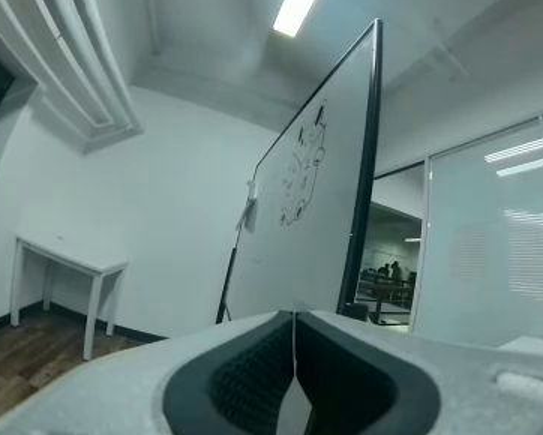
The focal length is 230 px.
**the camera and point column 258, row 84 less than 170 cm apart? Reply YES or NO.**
NO

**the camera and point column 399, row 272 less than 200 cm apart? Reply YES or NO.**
NO

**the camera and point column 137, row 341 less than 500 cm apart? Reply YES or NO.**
YES

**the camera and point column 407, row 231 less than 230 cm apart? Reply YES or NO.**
NO

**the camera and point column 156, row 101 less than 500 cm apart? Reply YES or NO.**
YES

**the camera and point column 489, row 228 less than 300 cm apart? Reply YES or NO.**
YES

